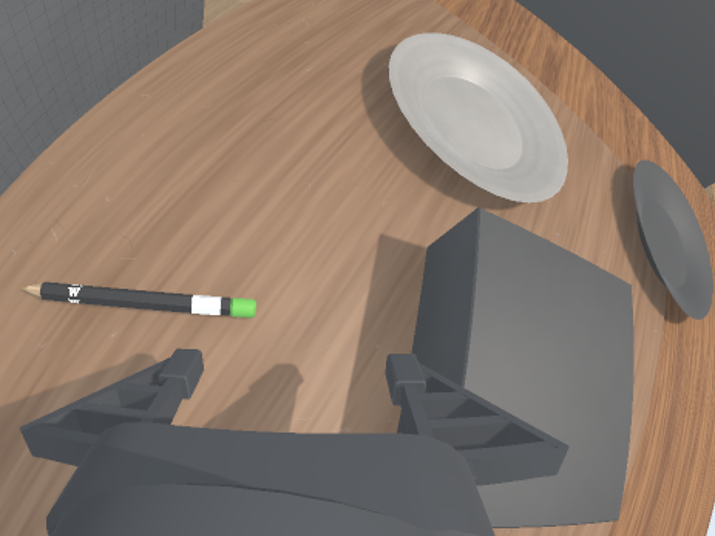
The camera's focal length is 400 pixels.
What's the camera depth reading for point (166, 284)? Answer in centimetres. Around 15.7 centimetres
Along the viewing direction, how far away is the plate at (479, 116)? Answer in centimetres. Around 25.3 centimetres
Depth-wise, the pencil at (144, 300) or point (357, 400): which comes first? The pencil at (144, 300)
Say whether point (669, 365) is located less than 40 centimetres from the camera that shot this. Yep
